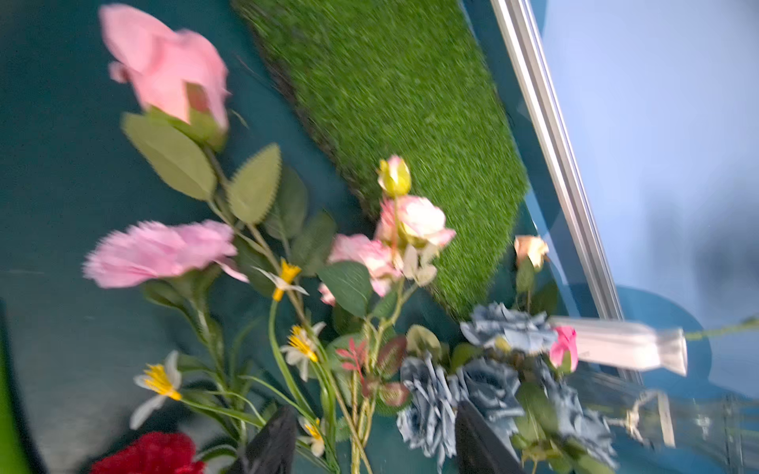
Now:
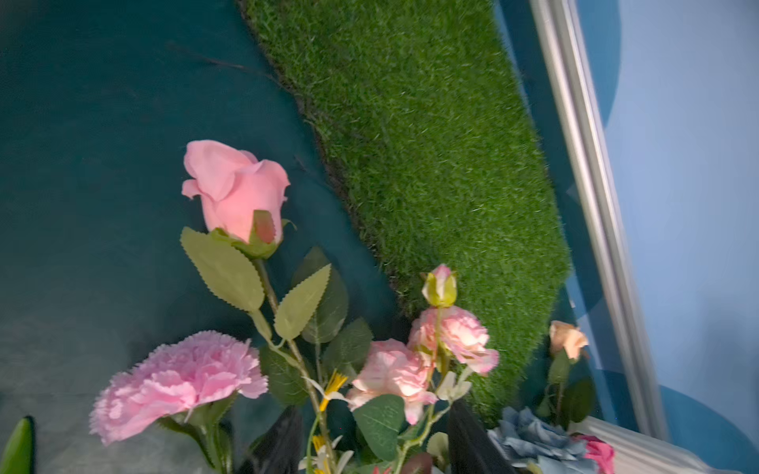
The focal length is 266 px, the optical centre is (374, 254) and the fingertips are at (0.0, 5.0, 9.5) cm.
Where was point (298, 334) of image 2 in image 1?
[259, 221]
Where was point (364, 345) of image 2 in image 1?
[328, 236]
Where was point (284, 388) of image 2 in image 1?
[259, 275]
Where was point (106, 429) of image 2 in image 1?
[101, 273]
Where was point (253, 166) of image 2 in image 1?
[175, 35]
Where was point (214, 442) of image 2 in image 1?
[203, 316]
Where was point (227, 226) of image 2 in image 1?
[162, 105]
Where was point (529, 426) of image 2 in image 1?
[496, 311]
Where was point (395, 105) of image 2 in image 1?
[333, 9]
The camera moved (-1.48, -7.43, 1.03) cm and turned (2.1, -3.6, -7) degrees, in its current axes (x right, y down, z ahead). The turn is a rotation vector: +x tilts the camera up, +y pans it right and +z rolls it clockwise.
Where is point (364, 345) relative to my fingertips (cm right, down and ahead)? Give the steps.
Same point in image 1: (328, 236)
Lens distortion: small
Corrected for the turn = (328, 236) rotated by (-2.1, 3.6, 7) degrees = (347, 241)
Parallax in y = 241 - 345 = -104 px
Pixels from centre = 241 - 254 = -13 px
Depth = (focal length * move down - pixels from centre * move ahead) / parallax = (266 * (-7.43) - (-13) * 1.03) / (-104) = (-1976.38 - (-13.39)) / (-104) = -1962.99 / (-104) = 18.9 cm
Right of the camera: about -0.7 cm
Down from the camera: about 6.0 cm
Offset = (right, down, depth) - fingertips = (-0.7, 6.0, 18.9) - (0.0, 5.0, 9.5) = (-0.7, 1.0, 9.4) cm
Between the fingers? no
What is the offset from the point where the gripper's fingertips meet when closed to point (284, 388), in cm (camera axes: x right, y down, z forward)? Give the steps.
Same point in image 1: (259, 275)
Lens distortion: small
Corrected for the turn = (259, 275) rotated by (-2.1, 3.6, 7) degrees = (276, 271)
Parallax in y = 271 - 388 = -117 px
Pixels from centre = 271 - 254 = 17 px
Depth = (focal length * move down - pixels from centre * move ahead) / parallax = (266 * (-7.43) - 17 * 1.03) / (-117) = (-1976.38 - 17.51) / (-117) = -1993.89 / (-117) = 17.0 cm
Right of the camera: about -5.8 cm
Down from the camera: about 8.0 cm
Offset = (right, down, depth) - fingertips = (-5.8, 8.0, 17.0) - (0.0, 5.0, 9.5) = (-5.8, 3.0, 7.5) cm
Between the fingers? no
